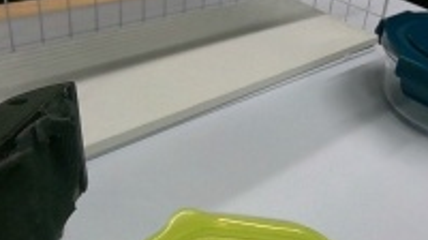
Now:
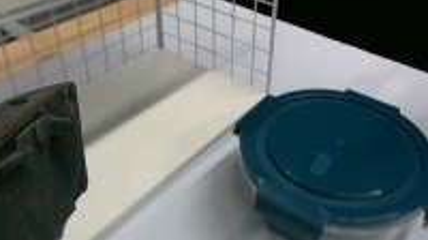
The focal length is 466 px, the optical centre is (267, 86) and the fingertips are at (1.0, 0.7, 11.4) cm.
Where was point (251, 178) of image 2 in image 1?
[392, 55]
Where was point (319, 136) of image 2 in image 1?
out of view
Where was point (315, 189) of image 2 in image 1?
out of view
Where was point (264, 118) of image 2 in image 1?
[405, 21]
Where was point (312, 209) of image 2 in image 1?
out of view
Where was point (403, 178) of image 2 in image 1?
out of view
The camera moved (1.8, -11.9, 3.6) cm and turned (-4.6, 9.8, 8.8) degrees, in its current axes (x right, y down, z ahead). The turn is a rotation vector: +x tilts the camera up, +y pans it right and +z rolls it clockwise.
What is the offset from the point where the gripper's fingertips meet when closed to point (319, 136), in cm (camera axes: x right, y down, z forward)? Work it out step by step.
In image 1: out of view, so can't triangulate
Estimated depth: about 35.4 cm
Right of the camera = (x - centre x) * depth / focal length = (319 - 267) * 35.4 / 466 = 4.0 cm
Down from the camera = (y - centre y) * depth / focal length = (136 - 86) * 35.4 / 466 = 3.8 cm
Offset = (right, down, depth) - fingertips = (4.0, 3.8, 35.4) - (1.0, 0.7, 11.4) = (3.0, 3.1, 24.0) cm
If I closed now, would that point be between the fingertips? no
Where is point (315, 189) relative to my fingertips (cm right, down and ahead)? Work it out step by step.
In image 1: out of view, so can't triangulate
Estimated depth: about 30.6 cm
Right of the camera = (x - centre x) * depth / focal length = (315 - 267) * 30.6 / 466 = 3.2 cm
Down from the camera = (y - centre y) * depth / focal length = (189 - 86) * 30.6 / 466 = 6.8 cm
Offset = (right, down, depth) - fingertips = (3.2, 6.8, 30.6) - (1.0, 0.7, 11.4) = (2.2, 6.1, 19.2) cm
If I closed now, would that point be between the fingertips? no
